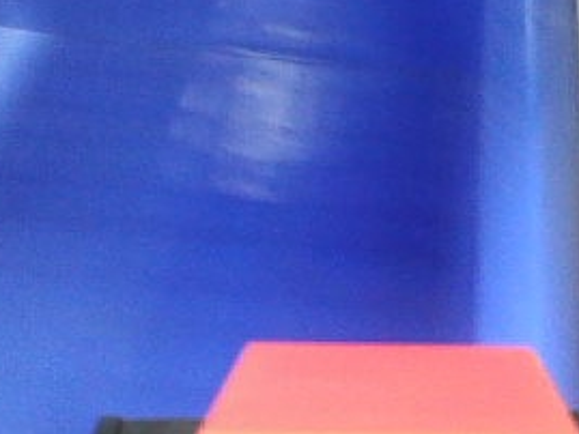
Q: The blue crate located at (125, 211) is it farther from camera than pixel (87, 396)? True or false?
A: True
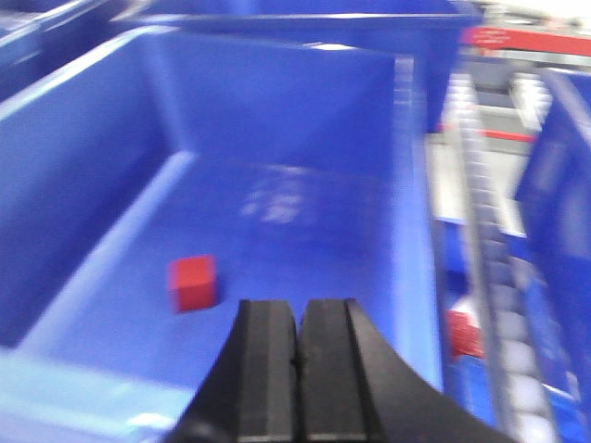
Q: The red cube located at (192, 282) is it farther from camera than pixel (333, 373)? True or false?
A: True
